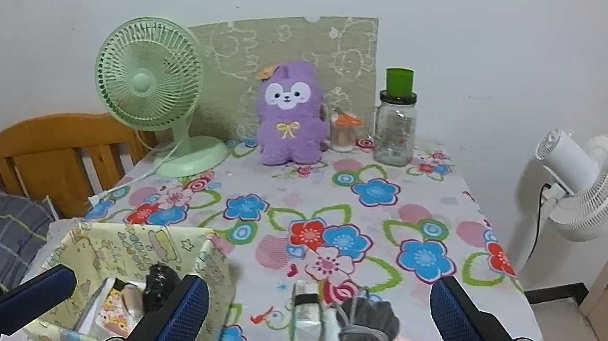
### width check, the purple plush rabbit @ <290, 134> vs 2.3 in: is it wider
yes

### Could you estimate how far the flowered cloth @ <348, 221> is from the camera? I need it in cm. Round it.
about 48 cm

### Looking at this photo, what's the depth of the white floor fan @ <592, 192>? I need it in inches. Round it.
about 21 in

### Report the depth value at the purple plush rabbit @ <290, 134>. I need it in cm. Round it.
about 61 cm

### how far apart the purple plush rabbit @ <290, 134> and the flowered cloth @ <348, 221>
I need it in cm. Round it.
about 23 cm

